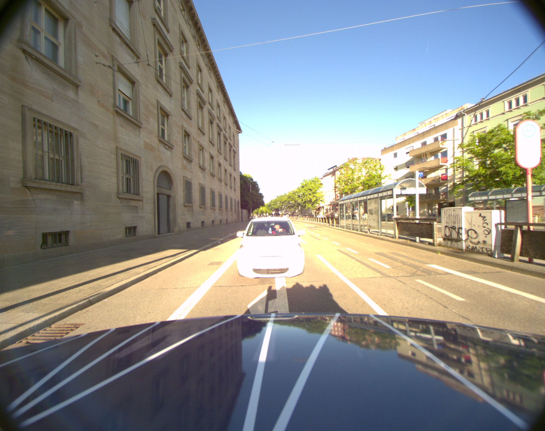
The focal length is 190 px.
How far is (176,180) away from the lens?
47.9 feet

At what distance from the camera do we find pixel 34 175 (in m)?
5.88

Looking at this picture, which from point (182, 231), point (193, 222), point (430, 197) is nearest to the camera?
point (182, 231)

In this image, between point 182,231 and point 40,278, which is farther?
point 182,231

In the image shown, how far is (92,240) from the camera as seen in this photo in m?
7.82

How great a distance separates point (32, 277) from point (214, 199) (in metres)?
18.8

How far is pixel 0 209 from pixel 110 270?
3169mm

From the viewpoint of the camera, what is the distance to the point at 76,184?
7172 mm

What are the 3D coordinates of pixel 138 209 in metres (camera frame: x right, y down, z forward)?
(-7.41, -0.46, 10.51)

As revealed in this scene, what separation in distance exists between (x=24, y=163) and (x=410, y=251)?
13324 mm

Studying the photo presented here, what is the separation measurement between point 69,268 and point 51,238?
1.74m

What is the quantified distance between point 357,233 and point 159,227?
44.7 feet

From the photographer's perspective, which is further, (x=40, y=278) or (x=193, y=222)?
(x=193, y=222)

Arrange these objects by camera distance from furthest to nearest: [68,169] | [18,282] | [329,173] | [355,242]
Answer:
[329,173] → [355,242] → [68,169] → [18,282]

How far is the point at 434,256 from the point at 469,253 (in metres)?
0.87

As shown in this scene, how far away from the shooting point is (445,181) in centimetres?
3016

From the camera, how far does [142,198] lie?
10.8 metres

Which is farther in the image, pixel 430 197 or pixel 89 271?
pixel 430 197

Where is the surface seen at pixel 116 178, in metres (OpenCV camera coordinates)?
(-7.39, -1.82, 9.00)

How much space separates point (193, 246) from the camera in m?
10.1

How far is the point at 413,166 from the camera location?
34467mm

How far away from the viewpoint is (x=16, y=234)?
18.1ft

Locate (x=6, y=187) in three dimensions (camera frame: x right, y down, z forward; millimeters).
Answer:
(-7466, -846, 5353)
